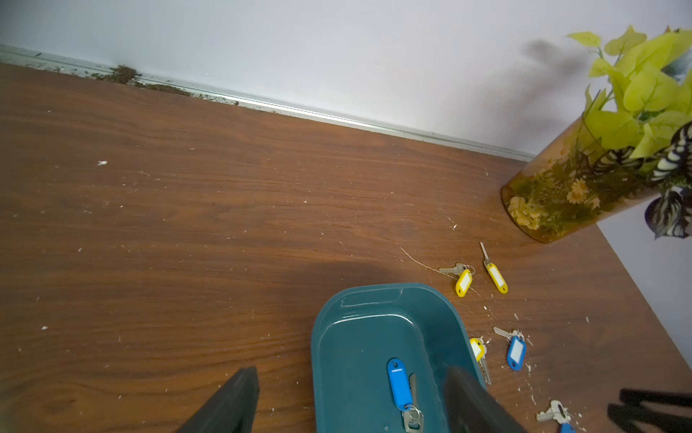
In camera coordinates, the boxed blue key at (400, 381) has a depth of 0.269m.
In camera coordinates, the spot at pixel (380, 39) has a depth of 0.391m.
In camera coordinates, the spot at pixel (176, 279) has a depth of 0.255m.
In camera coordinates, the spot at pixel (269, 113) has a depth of 0.403m.
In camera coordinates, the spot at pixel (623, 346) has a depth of 0.423m.
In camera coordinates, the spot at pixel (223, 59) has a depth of 0.386m.
